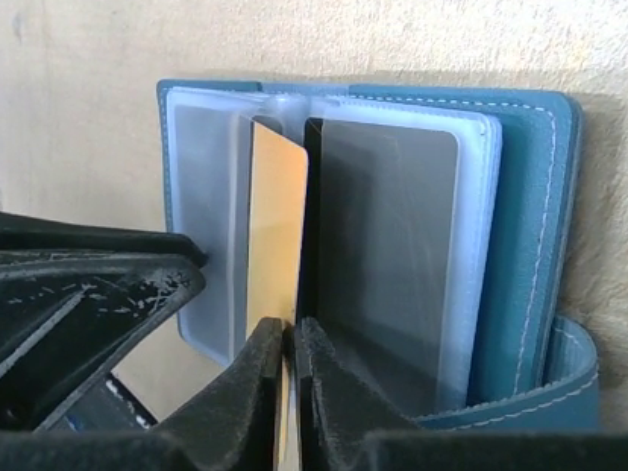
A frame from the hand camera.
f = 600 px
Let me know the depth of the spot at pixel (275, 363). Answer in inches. Maybe 4.3 in.
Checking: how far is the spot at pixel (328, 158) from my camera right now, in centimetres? About 15.0 cm.
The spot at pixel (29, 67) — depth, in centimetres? I'd estimate 34.7 cm.
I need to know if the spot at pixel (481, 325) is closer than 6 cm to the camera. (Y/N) N.
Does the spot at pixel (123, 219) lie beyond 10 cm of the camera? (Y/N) Y.
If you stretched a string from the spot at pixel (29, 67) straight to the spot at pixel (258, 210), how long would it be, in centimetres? I get 25.3 cm.
